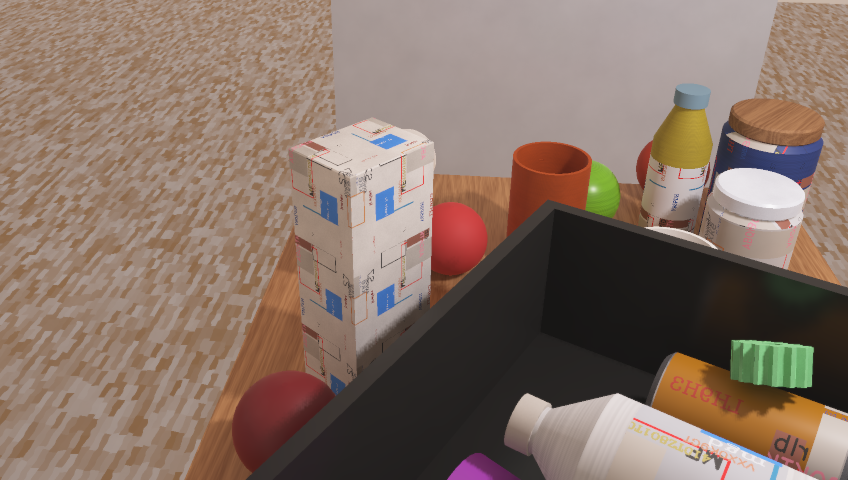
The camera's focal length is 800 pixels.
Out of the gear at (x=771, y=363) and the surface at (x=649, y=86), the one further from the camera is the surface at (x=649, y=86).
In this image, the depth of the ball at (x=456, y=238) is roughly 0.70 m.
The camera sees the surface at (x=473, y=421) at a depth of 0.57 m.
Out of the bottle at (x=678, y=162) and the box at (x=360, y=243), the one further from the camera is the bottle.
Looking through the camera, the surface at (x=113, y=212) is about 2.47 m away.
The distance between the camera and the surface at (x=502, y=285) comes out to 0.55 m.
